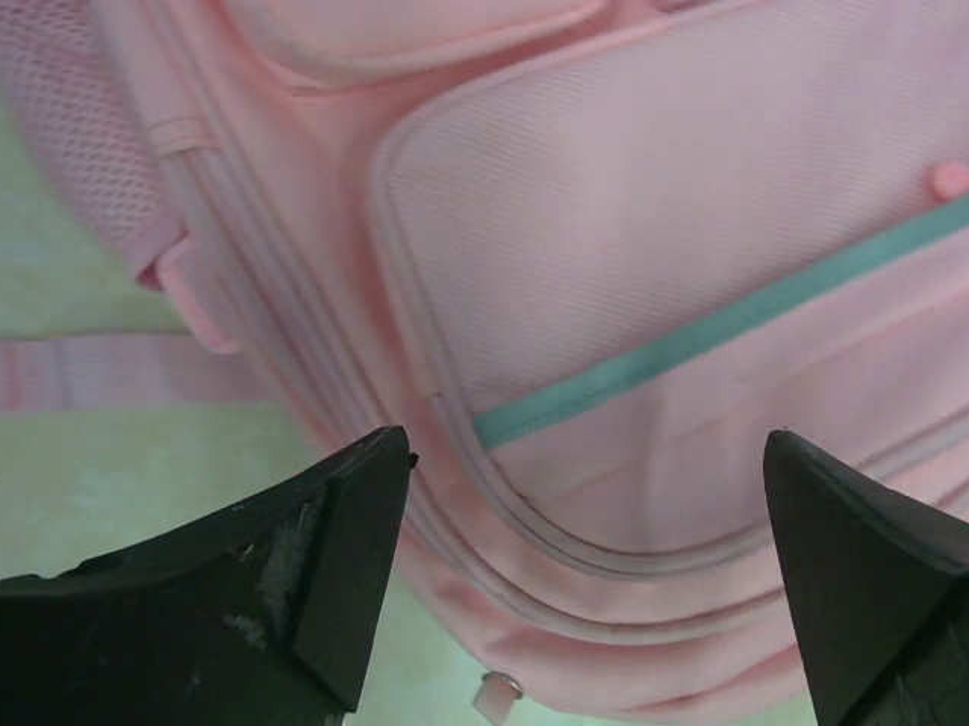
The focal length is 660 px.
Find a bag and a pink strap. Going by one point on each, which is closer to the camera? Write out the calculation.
Bag: at (595, 235), depth ≈ 19.0 cm
Pink strap: at (87, 371), depth ≈ 23.2 cm
Compare the depths: 19.0 < 23.2
Closer: bag
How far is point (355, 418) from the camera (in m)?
0.172
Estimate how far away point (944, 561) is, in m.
0.076
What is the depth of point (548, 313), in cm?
18.0
